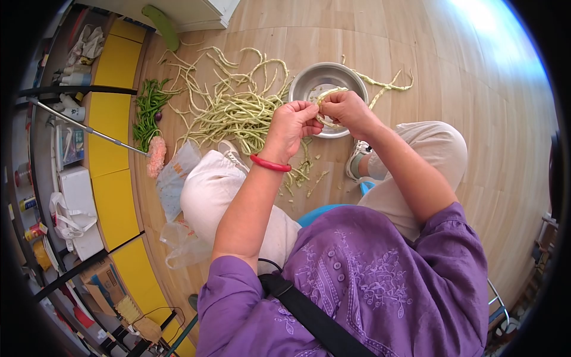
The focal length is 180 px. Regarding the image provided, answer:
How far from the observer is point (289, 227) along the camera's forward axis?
1.420ft

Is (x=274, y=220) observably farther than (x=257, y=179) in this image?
Yes

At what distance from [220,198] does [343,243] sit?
0.25 m

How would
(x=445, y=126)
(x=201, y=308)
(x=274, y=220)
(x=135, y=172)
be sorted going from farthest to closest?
(x=135, y=172), (x=274, y=220), (x=445, y=126), (x=201, y=308)

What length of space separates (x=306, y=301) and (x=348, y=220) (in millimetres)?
228

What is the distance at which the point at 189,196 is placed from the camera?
12.49 inches

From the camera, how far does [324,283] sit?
0.727 ft

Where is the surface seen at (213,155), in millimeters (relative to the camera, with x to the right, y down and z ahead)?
(-212, -62, 515)

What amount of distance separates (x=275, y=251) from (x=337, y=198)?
443 mm

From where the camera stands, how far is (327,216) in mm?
424

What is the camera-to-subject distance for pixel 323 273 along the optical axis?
0.785 feet

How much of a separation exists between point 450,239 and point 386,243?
0.368ft

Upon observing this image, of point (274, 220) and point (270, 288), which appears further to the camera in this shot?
point (274, 220)

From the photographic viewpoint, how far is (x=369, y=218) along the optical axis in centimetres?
33.6

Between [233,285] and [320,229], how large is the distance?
0.25 m

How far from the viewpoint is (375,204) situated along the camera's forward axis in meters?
0.38

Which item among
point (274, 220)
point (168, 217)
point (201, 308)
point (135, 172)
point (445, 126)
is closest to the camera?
point (201, 308)

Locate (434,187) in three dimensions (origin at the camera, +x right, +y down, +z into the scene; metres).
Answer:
(0.242, 0.018, 0.221)

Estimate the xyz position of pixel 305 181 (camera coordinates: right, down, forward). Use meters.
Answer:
(0.087, 0.020, 0.748)

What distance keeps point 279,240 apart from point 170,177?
69.6 cm

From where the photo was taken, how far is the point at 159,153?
77.9 cm

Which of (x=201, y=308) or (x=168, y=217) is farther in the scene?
(x=168, y=217)

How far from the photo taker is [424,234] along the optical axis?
23.5 centimetres
